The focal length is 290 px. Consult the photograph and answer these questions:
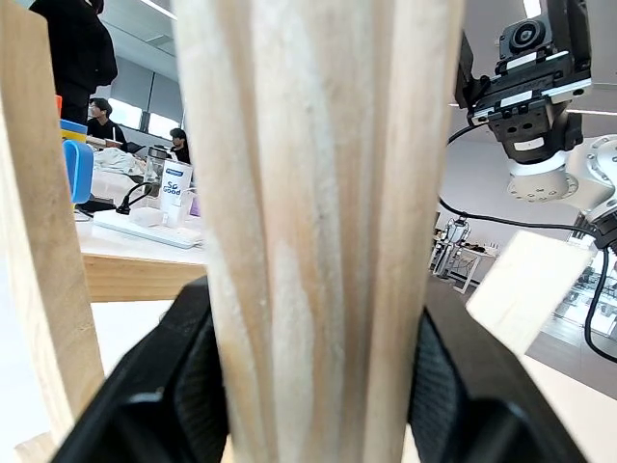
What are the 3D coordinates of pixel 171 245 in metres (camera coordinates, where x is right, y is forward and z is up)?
(-0.336, 0.682, 0.017)

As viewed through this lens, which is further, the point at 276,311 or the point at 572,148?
the point at 572,148

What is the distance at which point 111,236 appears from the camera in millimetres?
629

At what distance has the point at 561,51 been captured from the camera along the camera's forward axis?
0.206m

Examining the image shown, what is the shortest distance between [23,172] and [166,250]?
59.2 centimetres

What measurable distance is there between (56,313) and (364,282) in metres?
0.130

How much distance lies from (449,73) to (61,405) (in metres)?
0.179

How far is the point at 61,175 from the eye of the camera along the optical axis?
113mm

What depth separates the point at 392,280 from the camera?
0.058m

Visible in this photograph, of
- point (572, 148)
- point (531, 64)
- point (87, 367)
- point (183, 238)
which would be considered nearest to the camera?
point (87, 367)

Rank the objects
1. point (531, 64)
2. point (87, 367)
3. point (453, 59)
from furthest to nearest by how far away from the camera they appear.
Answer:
point (531, 64), point (87, 367), point (453, 59)

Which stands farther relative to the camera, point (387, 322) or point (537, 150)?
point (537, 150)

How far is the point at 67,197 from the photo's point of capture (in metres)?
0.116

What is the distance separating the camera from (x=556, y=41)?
20.8 cm

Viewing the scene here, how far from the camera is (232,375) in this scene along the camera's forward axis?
62 mm

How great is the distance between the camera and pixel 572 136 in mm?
252

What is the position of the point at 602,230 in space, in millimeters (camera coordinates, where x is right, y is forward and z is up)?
(284, 287, 23)

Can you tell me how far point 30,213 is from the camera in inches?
4.06

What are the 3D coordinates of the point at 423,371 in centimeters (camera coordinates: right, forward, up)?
(2.3, 6.2, -2.5)

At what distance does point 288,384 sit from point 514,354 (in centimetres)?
4.4

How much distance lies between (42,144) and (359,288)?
0.126m

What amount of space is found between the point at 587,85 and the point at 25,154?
32.0cm

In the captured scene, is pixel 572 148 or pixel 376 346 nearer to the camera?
pixel 376 346
